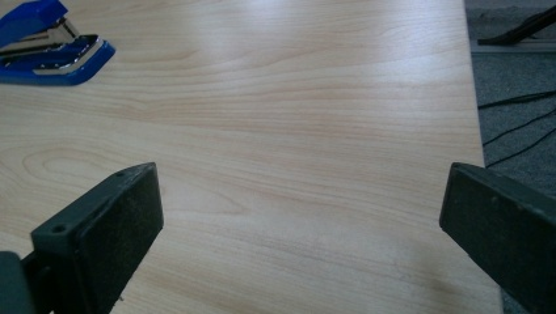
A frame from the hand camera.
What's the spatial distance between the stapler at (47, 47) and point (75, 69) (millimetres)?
About 32 mm
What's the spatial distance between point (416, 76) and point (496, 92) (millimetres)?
About 1223 mm
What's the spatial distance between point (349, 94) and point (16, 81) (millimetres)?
About 311 mm
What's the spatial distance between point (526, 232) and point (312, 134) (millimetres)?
About 106 mm
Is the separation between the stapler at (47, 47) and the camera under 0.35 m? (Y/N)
Y
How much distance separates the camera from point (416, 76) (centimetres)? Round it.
About 17 cm
